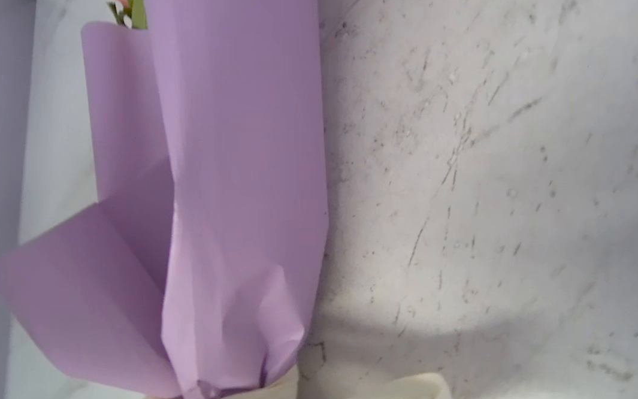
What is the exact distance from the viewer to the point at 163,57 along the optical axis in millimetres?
144

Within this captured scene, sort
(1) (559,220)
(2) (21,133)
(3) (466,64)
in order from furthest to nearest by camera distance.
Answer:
(2) (21,133), (3) (466,64), (1) (559,220)

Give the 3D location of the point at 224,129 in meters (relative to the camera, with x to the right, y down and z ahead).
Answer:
(-0.034, -0.023, 0.150)

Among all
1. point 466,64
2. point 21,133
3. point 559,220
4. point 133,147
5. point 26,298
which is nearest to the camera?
point 26,298

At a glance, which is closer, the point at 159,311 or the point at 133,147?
the point at 159,311

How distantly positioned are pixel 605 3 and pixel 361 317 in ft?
0.51

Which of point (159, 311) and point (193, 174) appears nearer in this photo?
point (193, 174)

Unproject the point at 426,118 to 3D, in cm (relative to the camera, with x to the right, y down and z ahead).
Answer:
(5.1, -3.4, 19.3)

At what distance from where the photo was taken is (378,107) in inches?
8.35

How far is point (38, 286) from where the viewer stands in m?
0.13

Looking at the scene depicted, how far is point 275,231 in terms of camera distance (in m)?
0.16

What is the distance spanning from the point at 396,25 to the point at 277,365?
166 mm

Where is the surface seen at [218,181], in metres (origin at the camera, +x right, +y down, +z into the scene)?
(-0.036, -0.005, 0.146)

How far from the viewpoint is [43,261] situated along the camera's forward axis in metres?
0.13

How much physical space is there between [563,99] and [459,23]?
0.195ft

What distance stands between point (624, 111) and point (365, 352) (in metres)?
0.14

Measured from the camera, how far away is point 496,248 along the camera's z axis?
162 millimetres

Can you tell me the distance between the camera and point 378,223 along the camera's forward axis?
0.655 feet

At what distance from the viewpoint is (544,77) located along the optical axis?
0.534ft

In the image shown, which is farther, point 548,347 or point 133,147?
point 133,147

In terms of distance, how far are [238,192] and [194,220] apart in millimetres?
20

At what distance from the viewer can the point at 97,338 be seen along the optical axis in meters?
0.14

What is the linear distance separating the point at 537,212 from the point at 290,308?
10.5 cm
